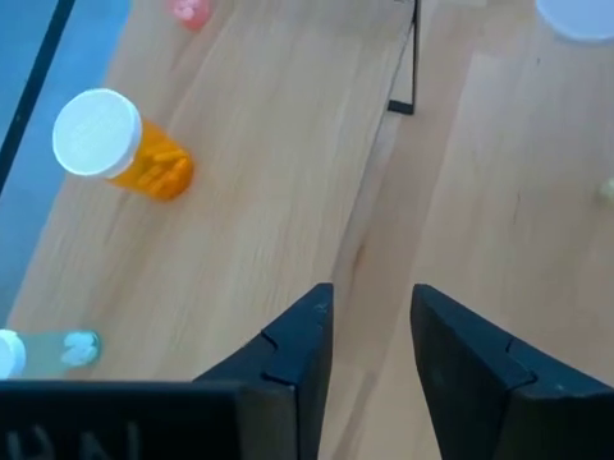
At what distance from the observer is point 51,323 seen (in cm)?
27.8

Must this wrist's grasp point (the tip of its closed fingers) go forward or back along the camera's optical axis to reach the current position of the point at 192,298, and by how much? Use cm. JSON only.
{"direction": "forward", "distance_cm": 15.5}

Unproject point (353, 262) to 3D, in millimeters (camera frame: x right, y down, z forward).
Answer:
(45, 31, 388)

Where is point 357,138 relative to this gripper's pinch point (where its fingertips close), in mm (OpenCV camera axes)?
(14, -77, 150)

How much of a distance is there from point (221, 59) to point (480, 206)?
251 mm

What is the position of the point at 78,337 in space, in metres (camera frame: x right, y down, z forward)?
(-0.137, 0.065, 0.258)

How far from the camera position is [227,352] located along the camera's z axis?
252 mm

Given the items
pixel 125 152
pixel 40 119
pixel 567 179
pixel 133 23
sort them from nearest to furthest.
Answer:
1. pixel 125 152
2. pixel 133 23
3. pixel 567 179
4. pixel 40 119

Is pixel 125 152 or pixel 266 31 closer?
pixel 125 152

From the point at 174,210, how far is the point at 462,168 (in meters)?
0.259

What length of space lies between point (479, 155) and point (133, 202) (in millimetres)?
298

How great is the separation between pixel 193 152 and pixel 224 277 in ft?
0.286

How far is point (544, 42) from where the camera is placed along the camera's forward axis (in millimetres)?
385

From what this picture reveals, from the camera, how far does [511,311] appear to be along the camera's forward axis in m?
0.348

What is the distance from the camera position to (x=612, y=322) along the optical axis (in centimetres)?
32.8

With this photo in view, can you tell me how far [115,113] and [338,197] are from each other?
12.8 cm

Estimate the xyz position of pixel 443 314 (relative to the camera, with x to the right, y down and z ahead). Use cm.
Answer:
(2.8, 1.8, 8.3)

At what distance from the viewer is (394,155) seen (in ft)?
1.308

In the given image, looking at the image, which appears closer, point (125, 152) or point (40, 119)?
point (125, 152)

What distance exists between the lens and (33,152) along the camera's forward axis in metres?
1.423

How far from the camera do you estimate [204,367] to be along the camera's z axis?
253mm

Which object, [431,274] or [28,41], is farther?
[28,41]

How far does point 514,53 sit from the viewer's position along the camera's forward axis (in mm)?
389

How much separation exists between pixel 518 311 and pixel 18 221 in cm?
152.3

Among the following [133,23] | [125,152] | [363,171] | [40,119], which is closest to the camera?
[125,152]

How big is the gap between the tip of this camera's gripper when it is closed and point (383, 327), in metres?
0.276

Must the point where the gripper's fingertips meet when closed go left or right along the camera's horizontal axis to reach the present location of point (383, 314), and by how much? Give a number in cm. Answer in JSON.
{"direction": "right", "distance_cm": 5.2}
